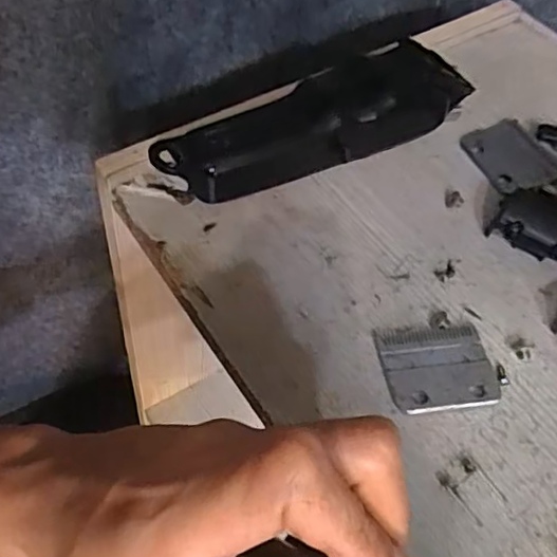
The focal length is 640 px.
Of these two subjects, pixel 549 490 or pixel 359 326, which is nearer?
pixel 549 490

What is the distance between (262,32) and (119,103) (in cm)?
13.3

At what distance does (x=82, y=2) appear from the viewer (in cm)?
41.2

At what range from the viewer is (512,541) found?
0.25 m

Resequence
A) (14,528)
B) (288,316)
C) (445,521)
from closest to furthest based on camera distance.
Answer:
(14,528) < (445,521) < (288,316)

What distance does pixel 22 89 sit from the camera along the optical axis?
427mm

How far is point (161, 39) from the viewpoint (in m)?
0.47

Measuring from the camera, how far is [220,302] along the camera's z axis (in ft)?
0.99

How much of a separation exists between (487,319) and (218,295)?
0.408ft

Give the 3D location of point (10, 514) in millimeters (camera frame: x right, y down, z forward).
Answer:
(-97, 85, 218)

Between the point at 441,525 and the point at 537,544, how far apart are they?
36mm

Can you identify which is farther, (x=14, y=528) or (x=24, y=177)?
(x=24, y=177)

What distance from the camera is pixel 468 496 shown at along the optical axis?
0.844ft

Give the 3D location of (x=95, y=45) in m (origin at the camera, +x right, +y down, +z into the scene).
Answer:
(-0.126, -0.158, 0.438)

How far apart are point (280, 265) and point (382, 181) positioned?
0.269ft

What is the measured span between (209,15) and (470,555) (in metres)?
0.41

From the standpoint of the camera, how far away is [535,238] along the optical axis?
32.3 cm

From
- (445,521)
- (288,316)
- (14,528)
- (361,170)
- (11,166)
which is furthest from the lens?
(11,166)

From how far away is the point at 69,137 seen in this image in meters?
0.48

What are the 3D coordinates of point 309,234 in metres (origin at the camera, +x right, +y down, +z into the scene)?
(0.014, -0.022, 0.330)

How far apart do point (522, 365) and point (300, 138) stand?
0.15 meters

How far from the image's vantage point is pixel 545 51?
1.415 feet

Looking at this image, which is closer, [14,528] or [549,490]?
[14,528]
